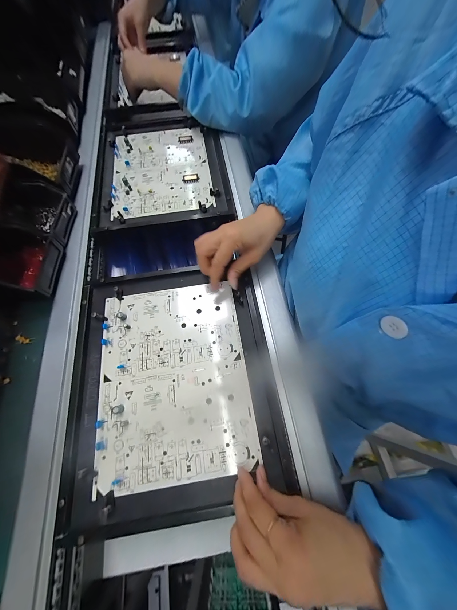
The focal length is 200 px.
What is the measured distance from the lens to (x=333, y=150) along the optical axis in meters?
0.18

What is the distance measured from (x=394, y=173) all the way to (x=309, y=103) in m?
0.65

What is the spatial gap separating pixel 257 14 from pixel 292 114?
20.0 centimetres

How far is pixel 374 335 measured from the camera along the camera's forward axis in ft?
0.61

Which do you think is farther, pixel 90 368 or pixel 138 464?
pixel 90 368

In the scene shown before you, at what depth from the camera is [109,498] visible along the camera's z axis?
0.24m

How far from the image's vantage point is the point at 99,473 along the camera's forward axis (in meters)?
0.25

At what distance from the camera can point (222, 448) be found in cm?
25.9

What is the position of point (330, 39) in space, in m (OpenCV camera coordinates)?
(0.204, -0.528, 0.406)

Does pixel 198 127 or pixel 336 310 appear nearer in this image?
pixel 336 310

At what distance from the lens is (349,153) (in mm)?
174

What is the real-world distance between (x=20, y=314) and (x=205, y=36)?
102.0cm

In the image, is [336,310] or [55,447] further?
[55,447]

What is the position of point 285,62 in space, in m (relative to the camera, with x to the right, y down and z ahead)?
(0.110, -0.465, 0.392)

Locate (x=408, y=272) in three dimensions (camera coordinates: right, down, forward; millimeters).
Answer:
(138, -25, 156)

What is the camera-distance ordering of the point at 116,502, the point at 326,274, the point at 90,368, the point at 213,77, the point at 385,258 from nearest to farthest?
the point at 385,258 → the point at 326,274 → the point at 116,502 → the point at 90,368 → the point at 213,77

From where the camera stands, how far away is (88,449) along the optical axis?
0.26 m

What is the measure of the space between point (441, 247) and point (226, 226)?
224 mm

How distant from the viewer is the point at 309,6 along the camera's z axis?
13.94 inches

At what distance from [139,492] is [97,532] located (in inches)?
2.04

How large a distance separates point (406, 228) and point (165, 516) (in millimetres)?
371

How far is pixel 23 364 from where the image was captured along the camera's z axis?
0.30 m

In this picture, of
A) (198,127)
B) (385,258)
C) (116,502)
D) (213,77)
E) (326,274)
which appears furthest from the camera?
(198,127)
